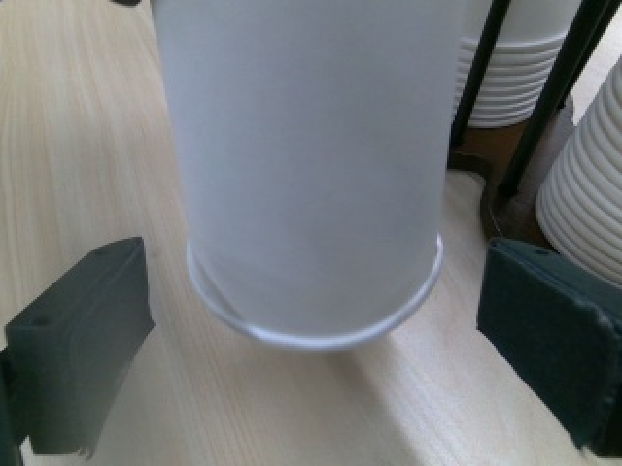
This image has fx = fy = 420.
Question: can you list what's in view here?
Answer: there's an upside-down white cup, stacks of white cups, a dark rack with black rods, two dark gripper fingers and a light wood-look surface.

Question: Pick the farther one: point <253, 288> or the cup near <306, 166>.
Answer: point <253, 288>

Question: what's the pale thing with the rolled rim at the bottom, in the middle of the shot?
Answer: it looks like a plain white cup turned upside down.

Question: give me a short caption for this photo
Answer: a robot gripper hovers around an upturned white cup on a pale wood-grain surface.

Question: What distance is point <113, 185> from the camera at? Answer in centimetres.
Answer: 22.2 centimeters

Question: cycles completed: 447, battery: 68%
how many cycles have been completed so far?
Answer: 447 cycles

